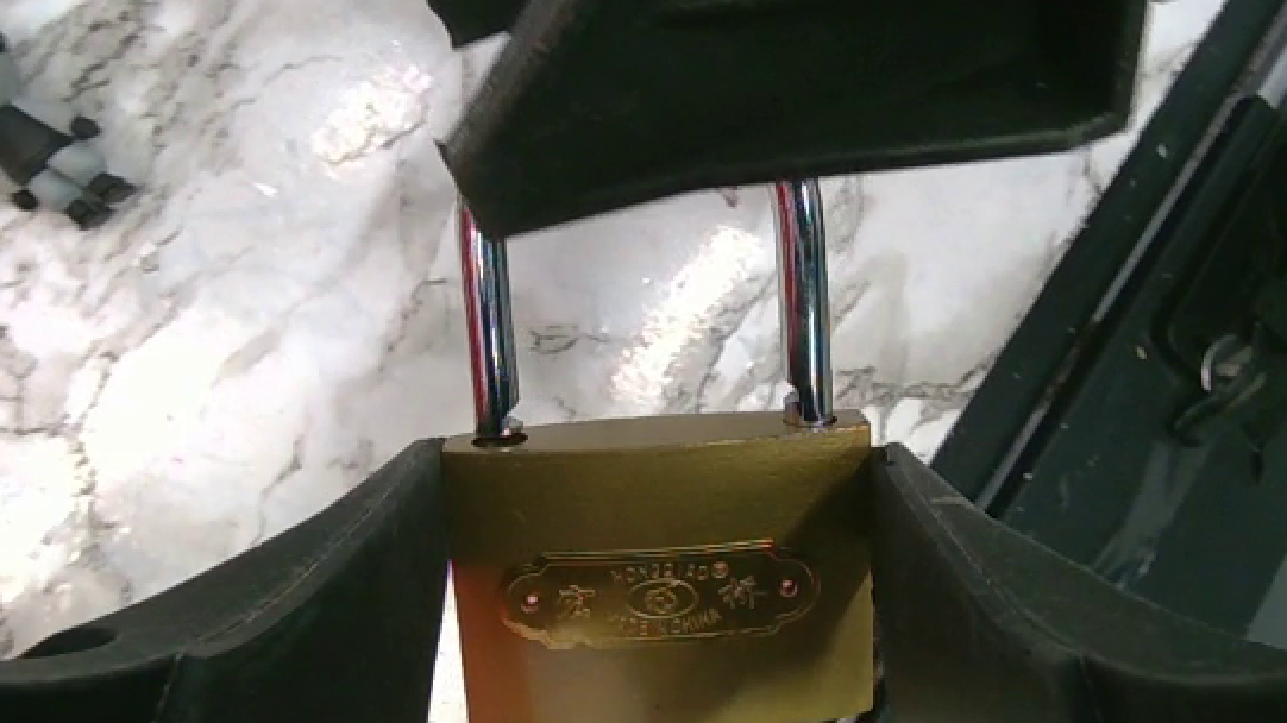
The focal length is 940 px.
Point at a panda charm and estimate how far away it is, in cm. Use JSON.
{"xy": [46, 158], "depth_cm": 20.6}
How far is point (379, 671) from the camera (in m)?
0.104
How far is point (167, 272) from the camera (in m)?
0.229
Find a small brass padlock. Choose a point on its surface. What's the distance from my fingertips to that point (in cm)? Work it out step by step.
Where the fingertips would meet: at (665, 466), depth: about 14.9 cm
Small brass padlock: at (660, 576), depth: about 13.9 cm
Ahead = object depth - fingertip depth = 13.9 - 14.9 = -1.0 cm
Right of the fingertips: about 0.0 cm
Down from the fingertips: about 1.5 cm
Straight-line distance = sqrt(ahead^2 + right^2 + down^2) = sqrt((-1.0)^2 + 0.0^2 + 1.5^2) = 1.8 cm
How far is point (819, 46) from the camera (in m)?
0.108
